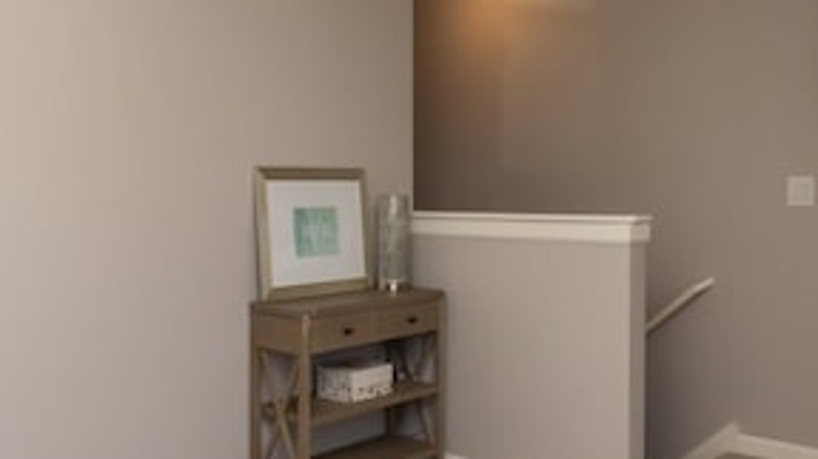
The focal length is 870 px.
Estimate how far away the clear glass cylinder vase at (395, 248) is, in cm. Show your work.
Opposite edges: (393, 192), (393, 292)
Actual size ~ 40.8 cm
Size in the image = 292 - 192 = 100 px
Distance = focal length * actual size / size in the image = 870 * 40.8 / 100 = 355.0 cm
